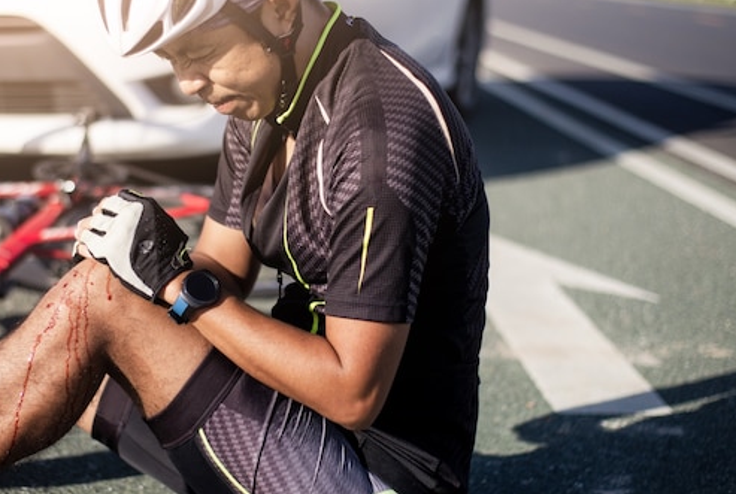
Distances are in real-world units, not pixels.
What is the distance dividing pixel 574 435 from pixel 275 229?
1441mm

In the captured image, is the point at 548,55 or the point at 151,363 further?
the point at 548,55

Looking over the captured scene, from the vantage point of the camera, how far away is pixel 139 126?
5.26 meters

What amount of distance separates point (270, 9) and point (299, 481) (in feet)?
3.26

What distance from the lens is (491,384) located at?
159 inches

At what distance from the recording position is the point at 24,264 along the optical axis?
15.2 ft

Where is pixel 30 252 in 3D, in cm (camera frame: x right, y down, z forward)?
(-124, 2, 442)

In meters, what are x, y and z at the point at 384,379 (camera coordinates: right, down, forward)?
(0.03, 0.27, 2.43)

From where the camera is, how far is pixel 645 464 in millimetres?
3452

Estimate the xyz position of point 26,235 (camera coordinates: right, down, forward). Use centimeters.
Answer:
(-125, -4, 437)

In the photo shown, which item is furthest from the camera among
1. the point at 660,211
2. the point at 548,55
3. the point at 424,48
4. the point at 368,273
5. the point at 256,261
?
the point at 548,55

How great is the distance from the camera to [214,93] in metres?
2.55

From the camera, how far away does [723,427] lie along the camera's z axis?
371 centimetres

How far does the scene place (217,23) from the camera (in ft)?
8.15

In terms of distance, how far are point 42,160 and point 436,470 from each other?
4127 millimetres

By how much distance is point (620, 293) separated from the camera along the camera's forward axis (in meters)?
5.01

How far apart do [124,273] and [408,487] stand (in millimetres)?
767

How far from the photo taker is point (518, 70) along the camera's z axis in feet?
41.7

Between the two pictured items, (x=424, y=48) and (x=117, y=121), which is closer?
(x=117, y=121)

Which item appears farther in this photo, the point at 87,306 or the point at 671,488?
the point at 671,488

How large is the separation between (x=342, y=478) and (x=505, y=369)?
1696mm

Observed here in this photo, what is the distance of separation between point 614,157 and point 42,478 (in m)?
5.22

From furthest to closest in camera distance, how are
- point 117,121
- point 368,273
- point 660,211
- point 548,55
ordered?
point 548,55 → point 660,211 → point 117,121 → point 368,273
